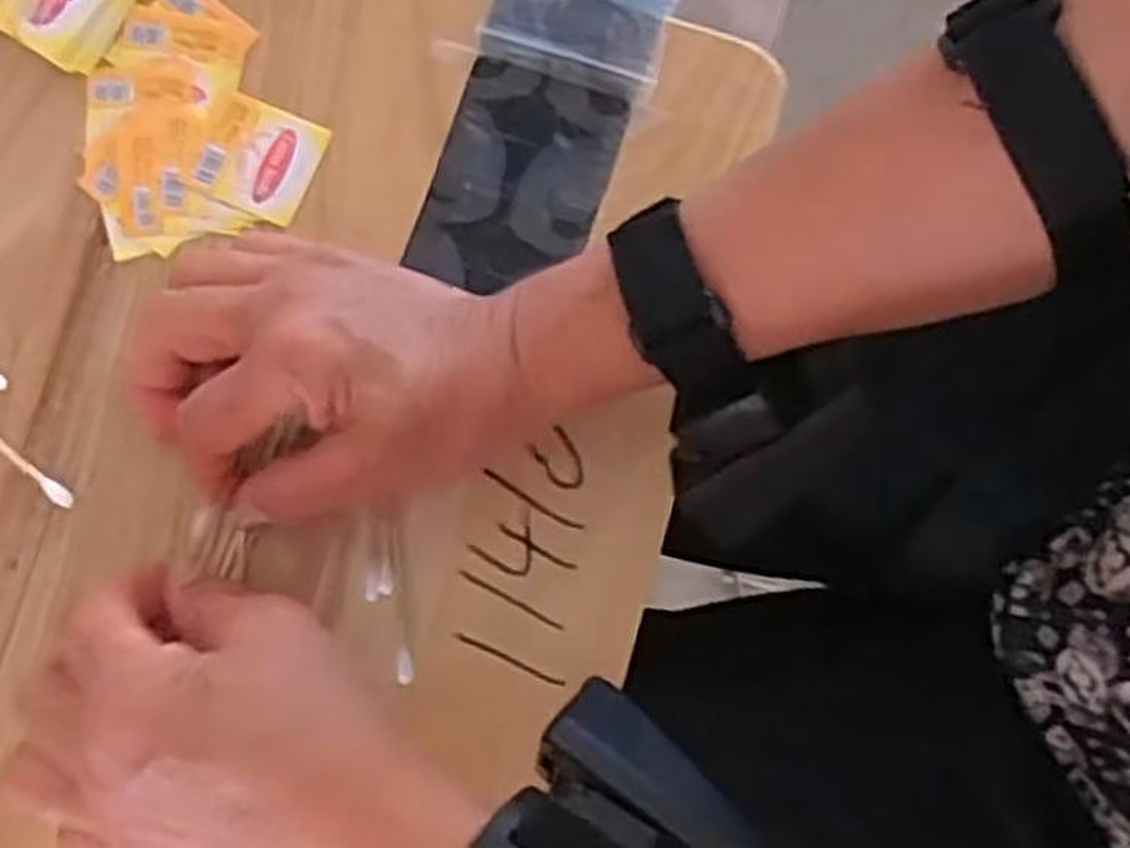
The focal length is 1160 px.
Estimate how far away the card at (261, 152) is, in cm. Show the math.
Edge pixels: (288, 112), (240, 218)
Real size: about 4.3 cm
Size in pixels = sqrt((288 - 240)^2 + (218 - 112)^2) = 116 px
Distance from the camera = focal length * real size / size in pixels = 1160 * 4.3 / 116 = 43.0 cm
